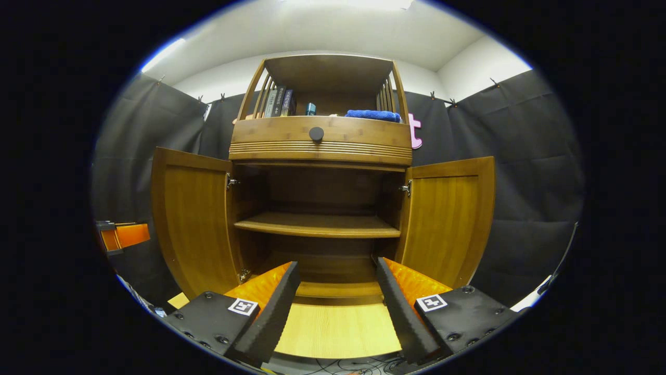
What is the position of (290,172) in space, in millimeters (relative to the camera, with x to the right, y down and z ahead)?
(-239, -120, 875)

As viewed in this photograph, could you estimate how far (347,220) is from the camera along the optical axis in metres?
0.68

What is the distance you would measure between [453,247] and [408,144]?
0.35 m

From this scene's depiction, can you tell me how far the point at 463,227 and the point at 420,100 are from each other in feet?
4.20

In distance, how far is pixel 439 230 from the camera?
1.029ft

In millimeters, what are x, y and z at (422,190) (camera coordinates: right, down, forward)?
(236, -4, 392)

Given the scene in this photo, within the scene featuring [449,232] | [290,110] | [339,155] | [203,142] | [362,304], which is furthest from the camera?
[203,142]

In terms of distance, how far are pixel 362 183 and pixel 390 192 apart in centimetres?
25.9

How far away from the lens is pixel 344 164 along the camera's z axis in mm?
456

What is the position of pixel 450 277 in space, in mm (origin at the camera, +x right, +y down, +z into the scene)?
(247, 205, 237)

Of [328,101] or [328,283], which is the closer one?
[328,283]

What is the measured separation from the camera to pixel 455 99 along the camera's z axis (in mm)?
969

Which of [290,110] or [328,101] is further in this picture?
[328,101]

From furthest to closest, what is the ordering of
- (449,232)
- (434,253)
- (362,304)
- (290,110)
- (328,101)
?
(328,101) → (290,110) → (362,304) → (434,253) → (449,232)

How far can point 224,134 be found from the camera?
3.385ft

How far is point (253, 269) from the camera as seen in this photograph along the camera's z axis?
61.0cm

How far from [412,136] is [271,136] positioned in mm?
987

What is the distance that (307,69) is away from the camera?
1.852 feet

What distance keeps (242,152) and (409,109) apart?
3.893ft

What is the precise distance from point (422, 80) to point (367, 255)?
6.237 feet

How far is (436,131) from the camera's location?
1005 millimetres

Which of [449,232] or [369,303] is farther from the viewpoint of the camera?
[369,303]

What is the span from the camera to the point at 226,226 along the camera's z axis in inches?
17.90
